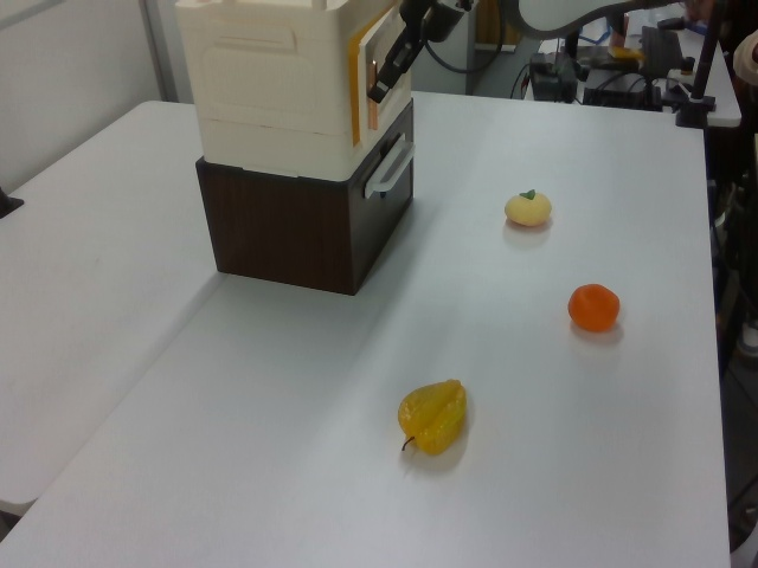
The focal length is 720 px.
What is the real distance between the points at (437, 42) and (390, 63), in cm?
6.8
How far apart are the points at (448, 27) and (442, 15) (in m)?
0.022
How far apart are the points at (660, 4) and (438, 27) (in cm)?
26.8
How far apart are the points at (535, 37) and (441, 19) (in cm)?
14.0
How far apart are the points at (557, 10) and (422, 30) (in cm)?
20.1
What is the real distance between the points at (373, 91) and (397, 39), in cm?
8.6
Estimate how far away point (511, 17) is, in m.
0.820
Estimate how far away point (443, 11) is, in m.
0.907
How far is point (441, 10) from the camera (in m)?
0.905
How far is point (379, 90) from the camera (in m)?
1.016
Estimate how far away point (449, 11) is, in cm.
91.5
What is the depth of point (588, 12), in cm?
78.8
